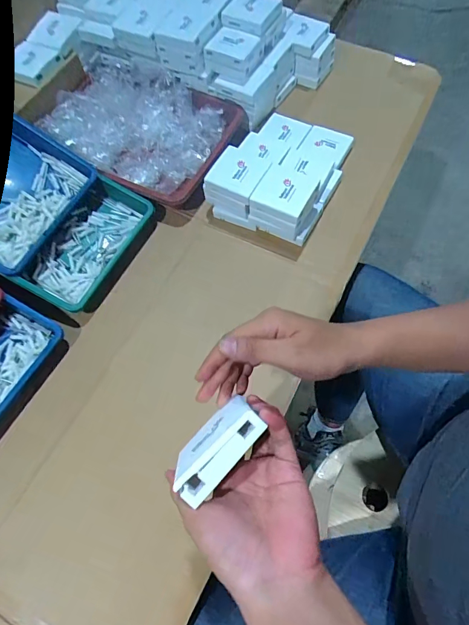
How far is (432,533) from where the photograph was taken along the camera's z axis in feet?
1.018

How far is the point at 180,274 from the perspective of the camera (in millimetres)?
643

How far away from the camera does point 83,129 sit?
0.680 metres

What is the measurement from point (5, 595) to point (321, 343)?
1.635ft

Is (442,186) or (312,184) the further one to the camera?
(442,186)

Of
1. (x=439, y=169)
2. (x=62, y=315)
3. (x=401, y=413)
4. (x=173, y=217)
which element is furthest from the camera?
(x=439, y=169)

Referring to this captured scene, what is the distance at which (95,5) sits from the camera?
70.9cm

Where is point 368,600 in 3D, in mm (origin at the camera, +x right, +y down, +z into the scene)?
(142, 306, 404)

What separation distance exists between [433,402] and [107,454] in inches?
18.43

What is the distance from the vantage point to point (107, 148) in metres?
0.702

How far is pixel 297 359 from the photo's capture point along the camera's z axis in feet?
1.078

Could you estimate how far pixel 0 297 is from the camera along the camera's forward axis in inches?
23.20

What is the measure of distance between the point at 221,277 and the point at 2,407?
1.242 ft

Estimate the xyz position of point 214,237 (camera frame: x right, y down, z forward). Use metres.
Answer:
(-0.034, -0.130, 0.659)

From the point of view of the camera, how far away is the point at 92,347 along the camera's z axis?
0.591 meters

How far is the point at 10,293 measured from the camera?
23.01 inches

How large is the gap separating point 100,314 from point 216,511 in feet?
1.311

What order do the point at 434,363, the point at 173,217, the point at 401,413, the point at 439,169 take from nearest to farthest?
the point at 434,363, the point at 401,413, the point at 173,217, the point at 439,169

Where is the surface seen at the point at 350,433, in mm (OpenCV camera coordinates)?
(356, 373, 1168)

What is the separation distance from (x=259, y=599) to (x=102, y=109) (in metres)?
0.779

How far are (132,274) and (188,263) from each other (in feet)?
0.315

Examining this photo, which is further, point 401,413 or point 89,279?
point 89,279

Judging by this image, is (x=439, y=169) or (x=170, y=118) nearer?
(x=170, y=118)
